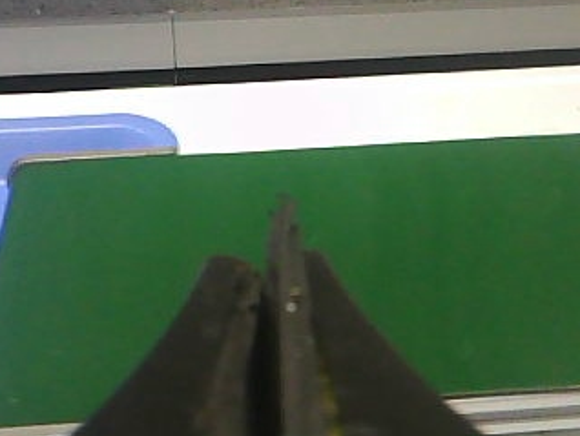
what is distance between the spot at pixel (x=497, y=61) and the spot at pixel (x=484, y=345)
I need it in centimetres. 33.0
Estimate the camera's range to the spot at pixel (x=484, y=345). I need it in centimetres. 34.6
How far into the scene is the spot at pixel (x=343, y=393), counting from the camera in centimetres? 7.9
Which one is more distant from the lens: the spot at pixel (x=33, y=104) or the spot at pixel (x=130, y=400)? spot at pixel (x=33, y=104)
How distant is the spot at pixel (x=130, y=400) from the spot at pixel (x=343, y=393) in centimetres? 1.8
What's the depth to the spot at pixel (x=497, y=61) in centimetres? 62.6
